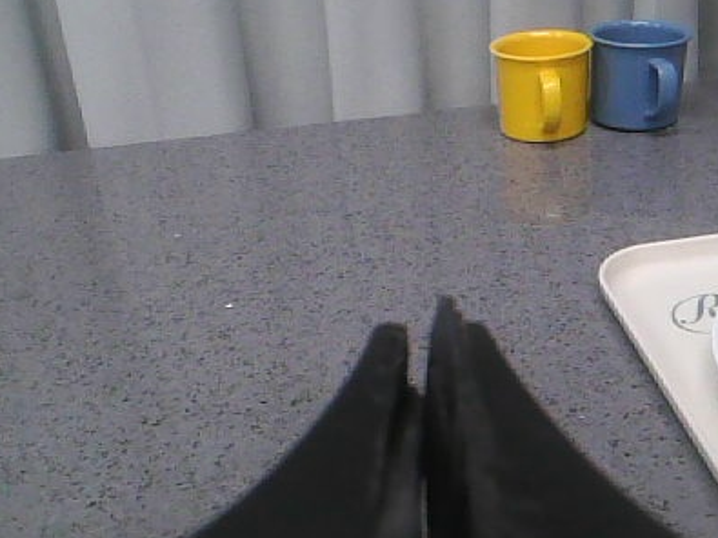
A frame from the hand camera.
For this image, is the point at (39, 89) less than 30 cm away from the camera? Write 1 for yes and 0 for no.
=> 0
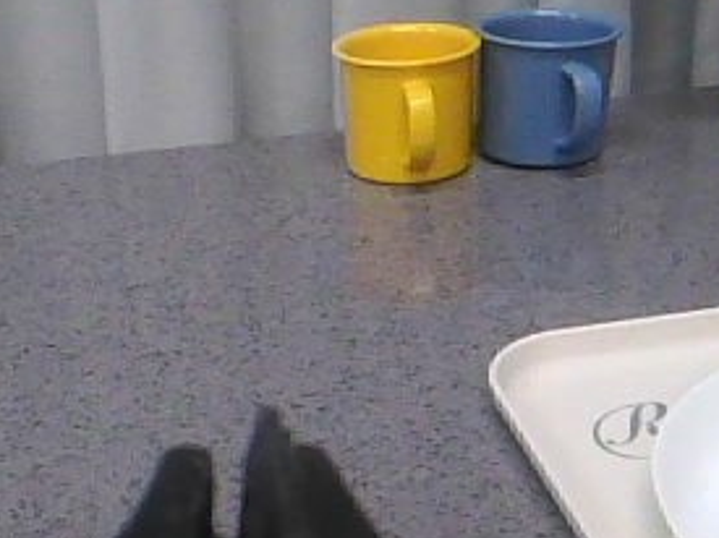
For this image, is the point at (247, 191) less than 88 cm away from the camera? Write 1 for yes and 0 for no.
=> 1
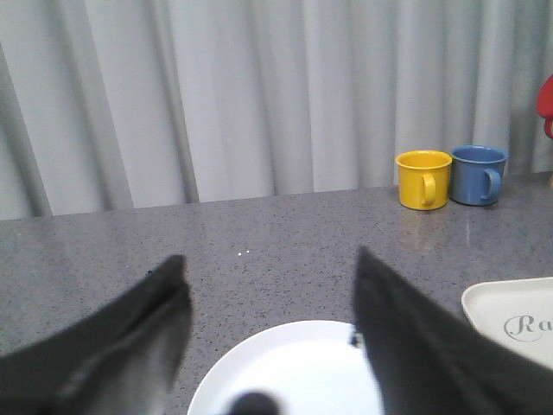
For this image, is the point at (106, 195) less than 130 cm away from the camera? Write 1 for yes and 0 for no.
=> 1
